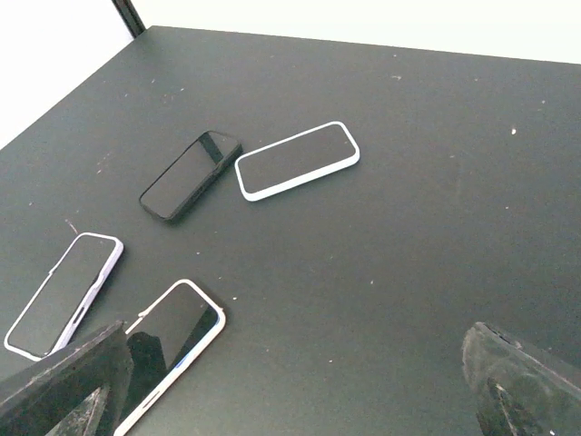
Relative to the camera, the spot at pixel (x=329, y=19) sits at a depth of 58.3 cm.
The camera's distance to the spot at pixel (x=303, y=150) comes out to 45.1 cm.
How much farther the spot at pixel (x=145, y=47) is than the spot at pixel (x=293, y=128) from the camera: 27.0 cm.
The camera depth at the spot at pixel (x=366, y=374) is 29.6 cm.
